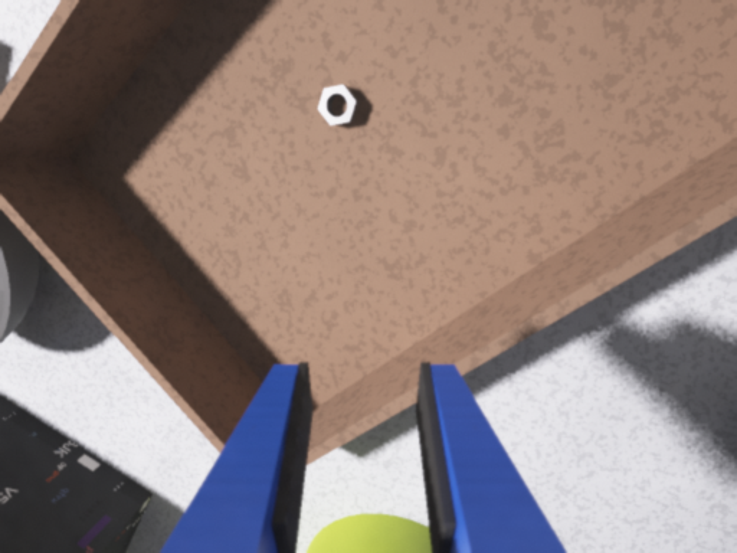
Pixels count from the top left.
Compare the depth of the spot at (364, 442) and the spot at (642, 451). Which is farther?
The spot at (364, 442).

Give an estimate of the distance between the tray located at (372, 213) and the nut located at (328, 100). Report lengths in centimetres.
4.6 centimeters.

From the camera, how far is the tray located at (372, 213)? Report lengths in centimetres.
18.1 centimeters.

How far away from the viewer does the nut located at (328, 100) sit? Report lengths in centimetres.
16.7 centimeters.

